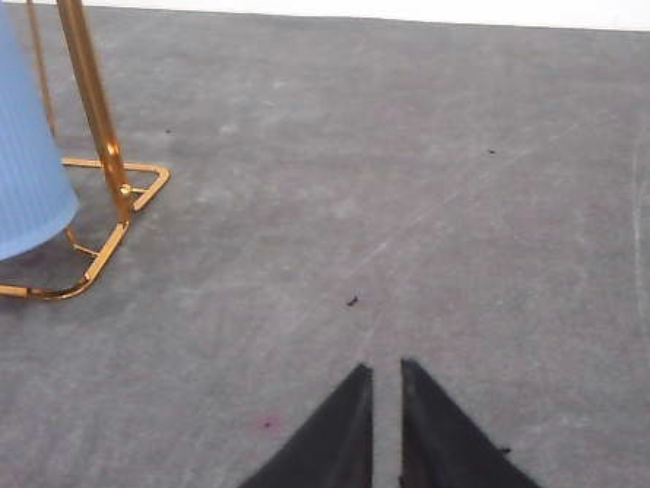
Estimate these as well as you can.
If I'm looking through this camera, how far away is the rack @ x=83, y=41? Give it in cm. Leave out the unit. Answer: 31.8
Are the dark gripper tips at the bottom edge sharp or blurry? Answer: Blurry
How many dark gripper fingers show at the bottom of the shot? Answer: Two gripper fingers are visible.
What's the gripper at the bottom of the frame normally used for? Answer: It's used for grasping and holding objects.
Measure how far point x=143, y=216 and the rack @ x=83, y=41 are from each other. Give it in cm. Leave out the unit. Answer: 10.4
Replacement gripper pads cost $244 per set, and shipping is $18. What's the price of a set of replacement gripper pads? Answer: A set of replacement gripper pads costs $244.
